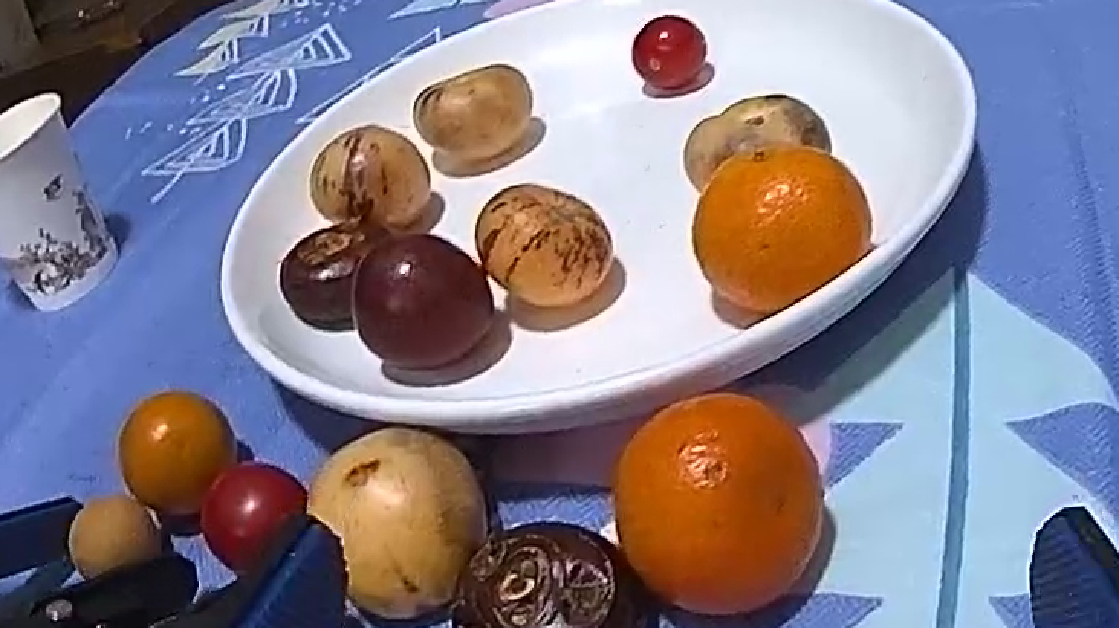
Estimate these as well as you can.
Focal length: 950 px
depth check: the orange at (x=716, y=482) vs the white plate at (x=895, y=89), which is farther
It's the white plate.

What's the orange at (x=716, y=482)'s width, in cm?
Probably around 4.2 cm.

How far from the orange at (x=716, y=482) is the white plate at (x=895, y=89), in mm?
About 192 mm, straight-line.

